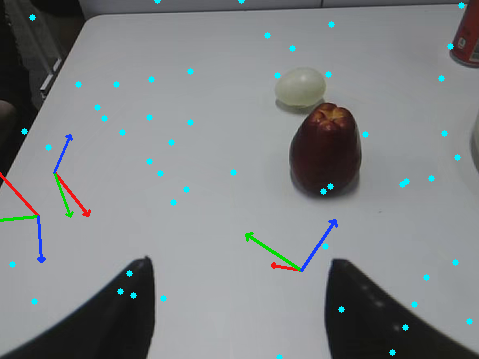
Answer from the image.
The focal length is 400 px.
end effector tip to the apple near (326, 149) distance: 0.278 m
